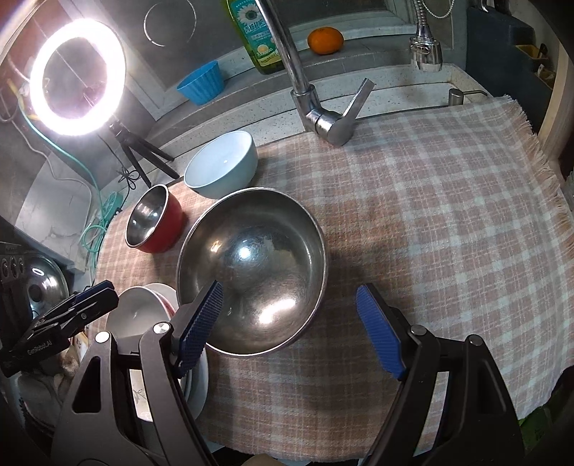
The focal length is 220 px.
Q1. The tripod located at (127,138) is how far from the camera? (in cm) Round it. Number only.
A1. 36

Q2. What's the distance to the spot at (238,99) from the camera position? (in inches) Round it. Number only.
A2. 16

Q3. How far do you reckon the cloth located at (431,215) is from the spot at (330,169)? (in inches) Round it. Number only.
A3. 5

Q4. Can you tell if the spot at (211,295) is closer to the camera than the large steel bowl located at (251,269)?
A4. Yep

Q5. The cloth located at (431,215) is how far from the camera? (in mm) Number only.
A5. 201

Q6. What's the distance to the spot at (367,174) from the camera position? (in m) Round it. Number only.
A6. 0.25

